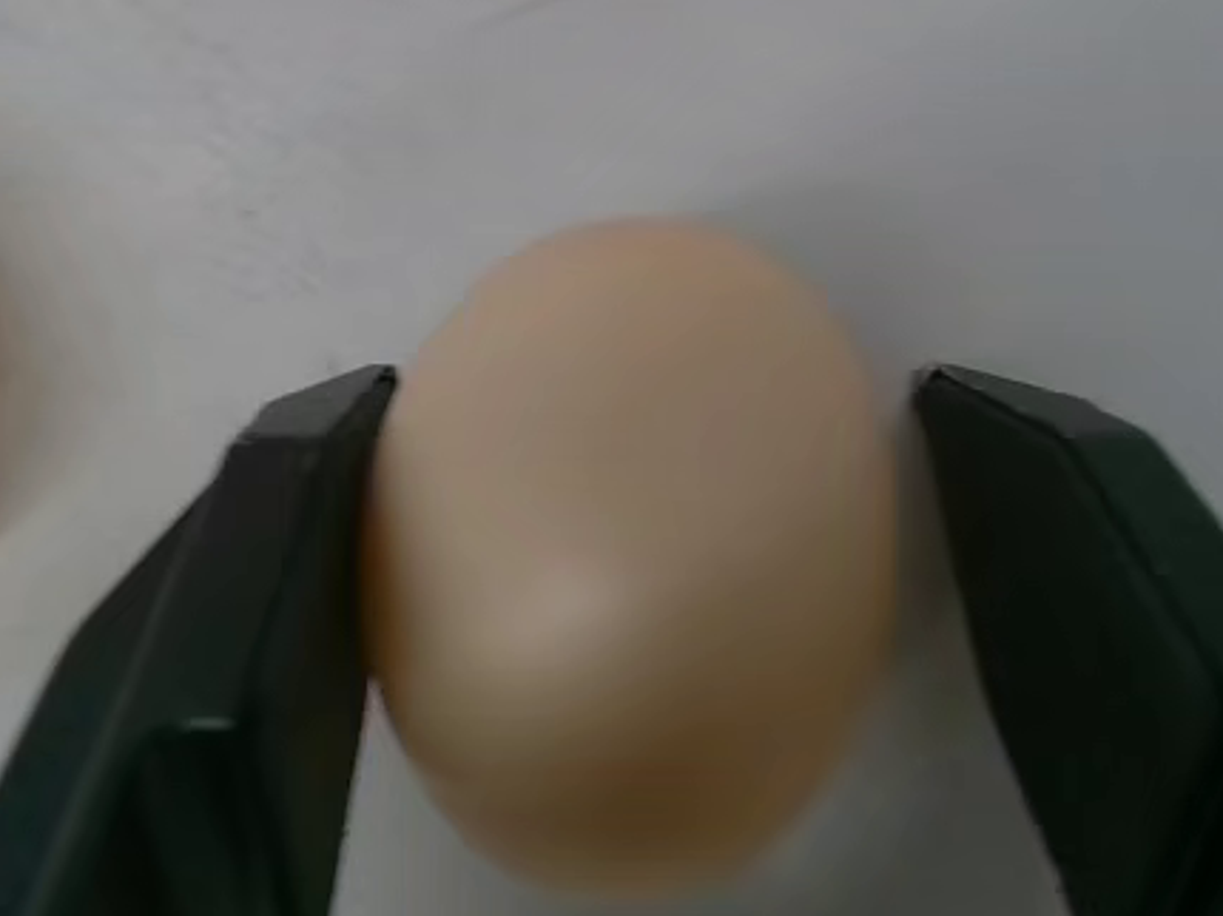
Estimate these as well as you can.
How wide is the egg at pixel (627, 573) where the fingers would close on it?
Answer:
I'd estimate 1.5 inches.
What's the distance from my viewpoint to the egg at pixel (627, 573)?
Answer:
Roughly 2.8 inches from the viewpoint.
